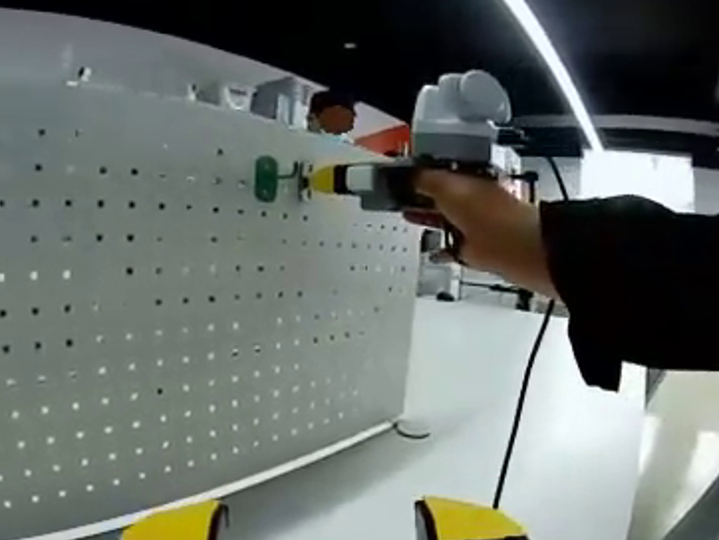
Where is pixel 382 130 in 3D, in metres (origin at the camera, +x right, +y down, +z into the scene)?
(0.280, -1.595, 4.612)

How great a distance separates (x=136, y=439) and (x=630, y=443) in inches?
26.45

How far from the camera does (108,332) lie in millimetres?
278

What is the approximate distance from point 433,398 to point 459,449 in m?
0.195

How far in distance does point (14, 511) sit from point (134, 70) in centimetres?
302.6

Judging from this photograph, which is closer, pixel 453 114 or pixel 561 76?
pixel 453 114

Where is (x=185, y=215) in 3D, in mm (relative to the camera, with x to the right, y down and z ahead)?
(-141, -47, 323)

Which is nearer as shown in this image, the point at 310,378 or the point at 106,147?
the point at 106,147

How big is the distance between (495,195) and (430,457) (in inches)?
13.83

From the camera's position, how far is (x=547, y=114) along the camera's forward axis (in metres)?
4.497

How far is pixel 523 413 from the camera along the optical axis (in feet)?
2.129

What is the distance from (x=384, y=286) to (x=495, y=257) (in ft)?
0.808

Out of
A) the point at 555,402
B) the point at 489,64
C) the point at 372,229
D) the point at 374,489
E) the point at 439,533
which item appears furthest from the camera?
the point at 489,64

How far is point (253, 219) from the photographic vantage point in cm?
37.5

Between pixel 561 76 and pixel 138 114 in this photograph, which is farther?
pixel 561 76

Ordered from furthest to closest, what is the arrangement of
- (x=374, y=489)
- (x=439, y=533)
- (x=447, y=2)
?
(x=447, y=2), (x=374, y=489), (x=439, y=533)

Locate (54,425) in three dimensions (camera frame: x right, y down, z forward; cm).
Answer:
(-23.1, 11.6, 24.2)

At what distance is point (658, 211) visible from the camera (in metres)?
0.235

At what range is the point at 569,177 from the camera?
16.702ft

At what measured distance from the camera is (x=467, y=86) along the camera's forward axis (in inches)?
11.36

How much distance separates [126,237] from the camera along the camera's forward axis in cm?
28.6

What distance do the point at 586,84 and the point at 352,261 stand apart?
4327mm

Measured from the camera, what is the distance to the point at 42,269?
0.773 ft
